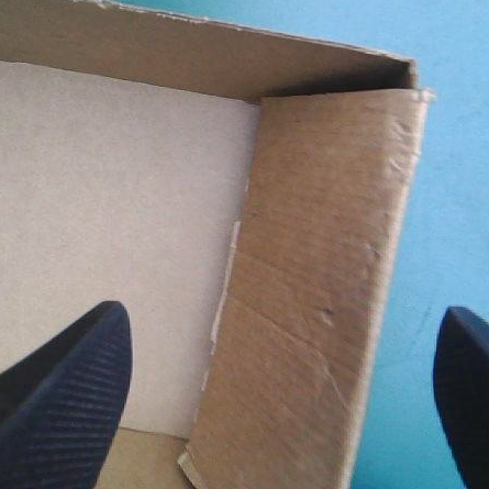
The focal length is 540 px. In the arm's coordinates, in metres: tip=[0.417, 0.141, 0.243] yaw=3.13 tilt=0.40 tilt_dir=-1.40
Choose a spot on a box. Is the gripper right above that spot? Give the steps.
Box: at (204, 173)
Going straight down, the gripper lands at: (302, 272)
Error right in the image ~ -0.051 m
Error up in the image ~ 0.049 m
Image right, in the arm's axes = (cos(yaw), sin(yaw)) = (cos(3.13), sin(3.13)) = (-1.000, 0.012)
Image up, in the arm's axes = (-sin(yaw), cos(yaw)) = (-0.012, -1.000)
Move = error right * image right + error up * image up = -0.051 * (-1.000, 0.012) + 0.049 * (-0.012, -1.000) = (0.050, -0.050) m
New position = tip + move = (0.417, 0.141) + (0.050, -0.050) = (0.467, 0.091) m
Length of the move = sqrt(0.050**2 + (-0.050)**2) = 0.071 m
Lined up (within 0.02 m)? 0.071 >= 0.02, so no
